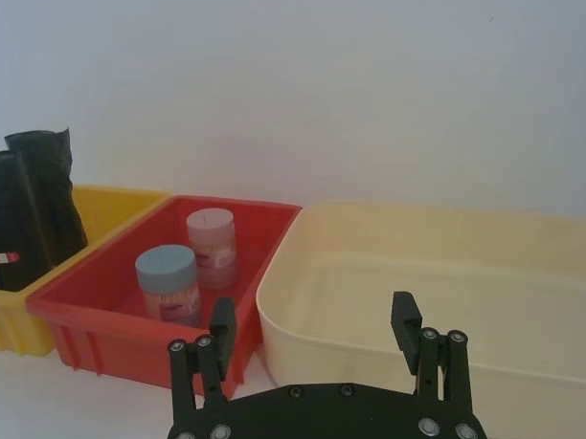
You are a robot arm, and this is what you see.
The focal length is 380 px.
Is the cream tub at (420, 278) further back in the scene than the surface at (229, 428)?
yes
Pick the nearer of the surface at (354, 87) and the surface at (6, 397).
the surface at (6, 397)
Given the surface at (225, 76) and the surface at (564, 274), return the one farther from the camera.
the surface at (225, 76)
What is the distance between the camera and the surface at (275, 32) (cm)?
42.5 cm
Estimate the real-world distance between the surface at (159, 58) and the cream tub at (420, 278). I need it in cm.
42.1 cm
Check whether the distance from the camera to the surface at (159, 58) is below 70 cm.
yes
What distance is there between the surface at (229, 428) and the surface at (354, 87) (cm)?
39.7 cm
